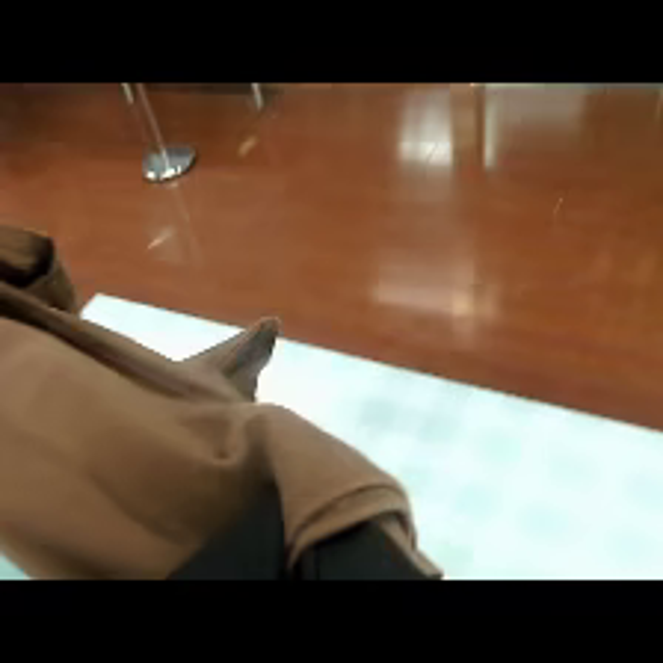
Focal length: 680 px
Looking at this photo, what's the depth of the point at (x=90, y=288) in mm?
1116 mm
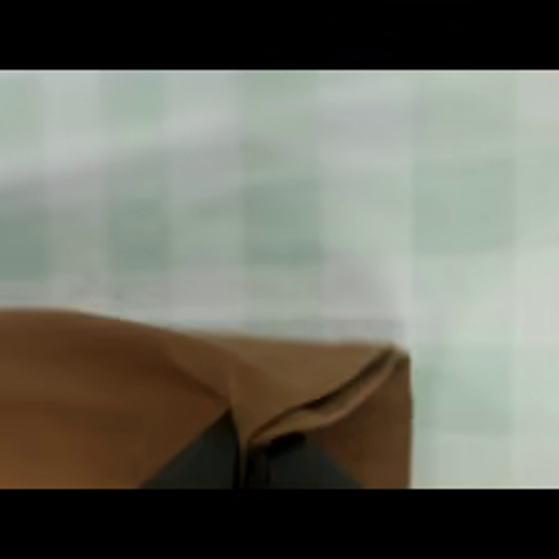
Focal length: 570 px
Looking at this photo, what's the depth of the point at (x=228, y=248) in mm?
278 mm
